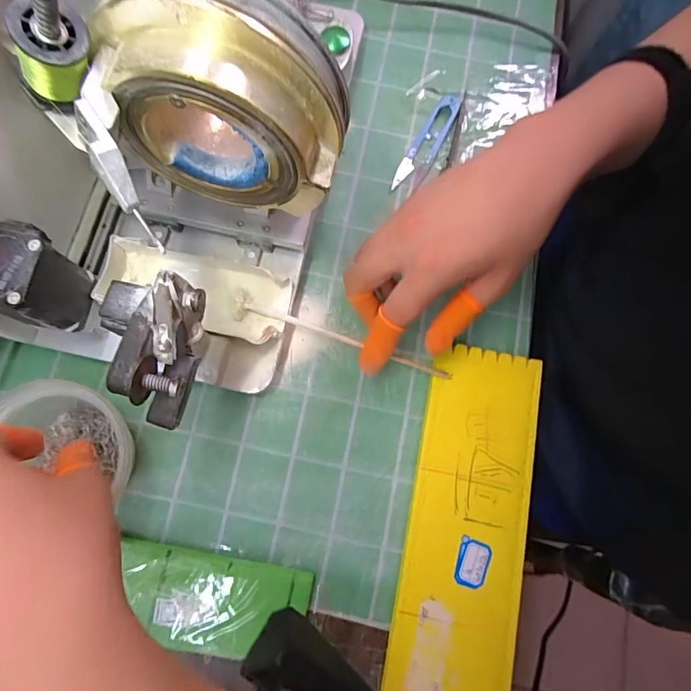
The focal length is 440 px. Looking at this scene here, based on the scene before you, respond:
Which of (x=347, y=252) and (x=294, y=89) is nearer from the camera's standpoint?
(x=294, y=89)

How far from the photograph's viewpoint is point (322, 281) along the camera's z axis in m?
0.355

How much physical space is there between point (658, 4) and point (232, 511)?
2.490 feet

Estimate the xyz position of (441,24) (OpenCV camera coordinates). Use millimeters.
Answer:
(92, -306, 413)

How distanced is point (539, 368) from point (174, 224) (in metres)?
0.298

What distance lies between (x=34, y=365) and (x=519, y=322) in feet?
1.243

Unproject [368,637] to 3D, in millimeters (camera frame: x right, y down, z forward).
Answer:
(16, 200, 303)

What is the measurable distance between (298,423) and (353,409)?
43mm

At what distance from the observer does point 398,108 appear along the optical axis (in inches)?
15.44

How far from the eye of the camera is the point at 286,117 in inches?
7.40

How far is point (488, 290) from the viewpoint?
0.915 feet

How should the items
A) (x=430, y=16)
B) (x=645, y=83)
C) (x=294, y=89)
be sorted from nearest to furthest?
(x=294, y=89)
(x=645, y=83)
(x=430, y=16)

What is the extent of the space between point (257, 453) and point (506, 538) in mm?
186

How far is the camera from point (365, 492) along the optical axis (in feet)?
1.052

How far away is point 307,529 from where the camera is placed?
1.030 feet

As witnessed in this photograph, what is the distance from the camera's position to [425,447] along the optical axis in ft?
1.047

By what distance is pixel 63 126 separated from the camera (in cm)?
20.2

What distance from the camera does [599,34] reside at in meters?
0.624

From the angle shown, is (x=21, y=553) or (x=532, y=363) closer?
(x=21, y=553)

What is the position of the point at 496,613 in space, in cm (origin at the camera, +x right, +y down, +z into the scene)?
(10.1, 18.1, 29.7)

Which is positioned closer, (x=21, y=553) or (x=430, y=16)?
(x=21, y=553)

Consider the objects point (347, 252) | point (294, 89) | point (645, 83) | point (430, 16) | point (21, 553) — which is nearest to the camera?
point (21, 553)

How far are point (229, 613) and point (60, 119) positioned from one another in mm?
300
